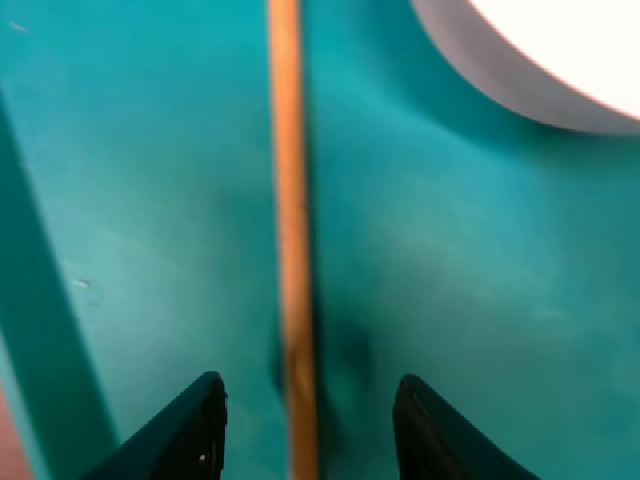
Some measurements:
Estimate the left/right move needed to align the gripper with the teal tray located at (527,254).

For the teal tray located at (527,254): 5.9 centimetres to the right.

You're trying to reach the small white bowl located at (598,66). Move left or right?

Right!

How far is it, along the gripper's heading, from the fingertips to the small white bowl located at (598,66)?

Roughly 4.4 centimetres.

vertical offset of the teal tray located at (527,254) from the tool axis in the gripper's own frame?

Around 1.9 centimetres up, I think.

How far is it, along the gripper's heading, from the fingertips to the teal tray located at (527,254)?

Estimated 3.3 centimetres.

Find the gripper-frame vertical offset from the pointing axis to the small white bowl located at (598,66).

For the arm to point straight at the small white bowl located at (598,66), its up/down shift in the tool frame is 6.6 centimetres up.

